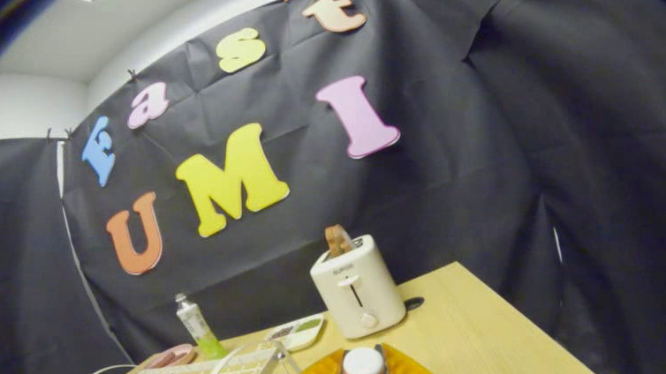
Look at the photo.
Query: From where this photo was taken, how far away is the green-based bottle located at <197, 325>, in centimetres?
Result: 53.8 centimetres
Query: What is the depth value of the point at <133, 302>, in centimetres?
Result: 83.6 centimetres
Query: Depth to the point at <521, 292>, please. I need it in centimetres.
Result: 65.6 centimetres
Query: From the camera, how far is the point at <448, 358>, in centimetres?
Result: 25.3 centimetres
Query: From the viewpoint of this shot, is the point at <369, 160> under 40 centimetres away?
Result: no
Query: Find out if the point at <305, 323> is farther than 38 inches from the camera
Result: no
